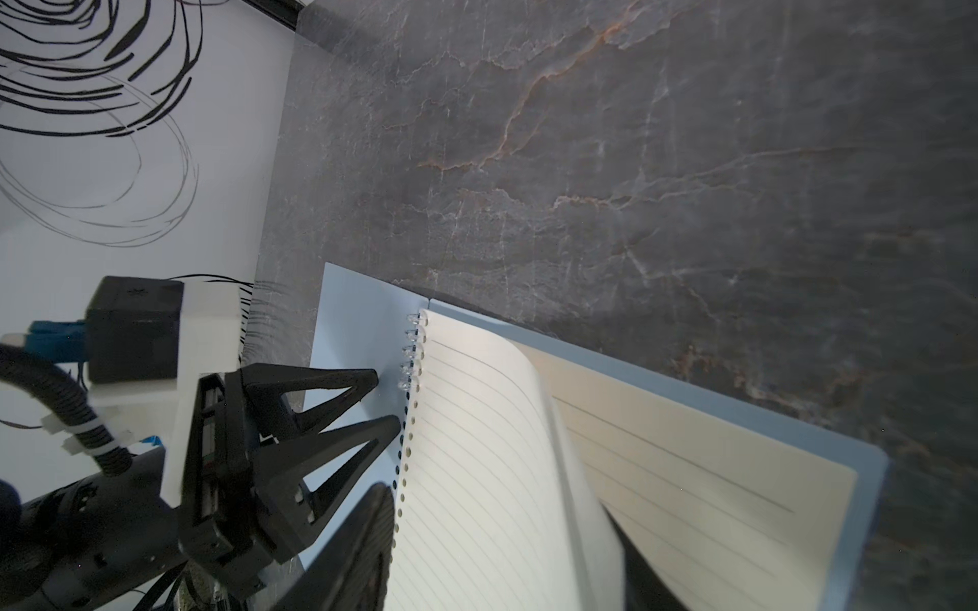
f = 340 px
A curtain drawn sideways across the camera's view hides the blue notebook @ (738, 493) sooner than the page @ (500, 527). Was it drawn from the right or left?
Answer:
right
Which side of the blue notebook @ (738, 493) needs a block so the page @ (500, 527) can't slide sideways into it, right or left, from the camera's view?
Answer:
left
